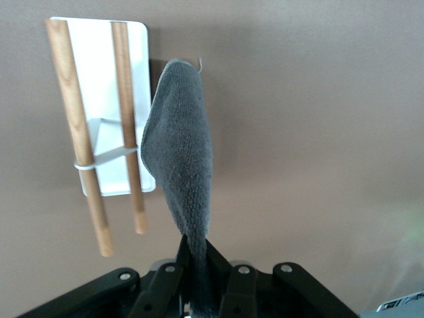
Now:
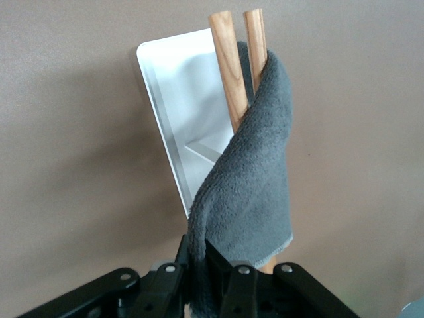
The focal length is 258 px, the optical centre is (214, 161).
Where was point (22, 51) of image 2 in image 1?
out of view
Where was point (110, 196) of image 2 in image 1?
[8, 141]
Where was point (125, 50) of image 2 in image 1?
[37, 17]
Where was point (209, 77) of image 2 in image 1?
hidden
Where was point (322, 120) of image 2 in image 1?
[243, 137]
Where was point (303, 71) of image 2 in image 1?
[229, 86]
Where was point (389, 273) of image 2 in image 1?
hidden
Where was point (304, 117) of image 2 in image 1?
[222, 129]
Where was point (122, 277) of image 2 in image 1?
on the gripper
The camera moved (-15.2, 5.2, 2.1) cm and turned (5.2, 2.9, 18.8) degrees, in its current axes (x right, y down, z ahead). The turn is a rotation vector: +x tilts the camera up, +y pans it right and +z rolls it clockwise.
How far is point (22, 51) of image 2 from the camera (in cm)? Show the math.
Same point in image 1: out of view, so can't triangulate
Estimated depth: about 22.0 cm
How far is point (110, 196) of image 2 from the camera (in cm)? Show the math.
Same point in image 1: (8, 141)
Lens distortion: small
Corrected for the turn = (8, 141) rotated by (-5.2, -2.9, -18.8) degrees = (-7, 237)
Parallax in x = -7 - 110 = -117 px
Pixels from centre = -7 - 214 = -221 px
Depth = (focal length * move right - pixels from centre * move ahead) / parallax = (258 * (-15.2) - (-221) * 2.1) / (-117) = (-3921.6 - (-464.1)) / (-117) = -3457.5 / (-117) = 29.6 cm
